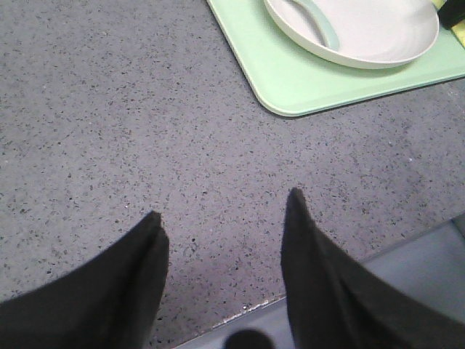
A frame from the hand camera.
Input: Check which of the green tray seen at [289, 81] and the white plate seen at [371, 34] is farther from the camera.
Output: The white plate
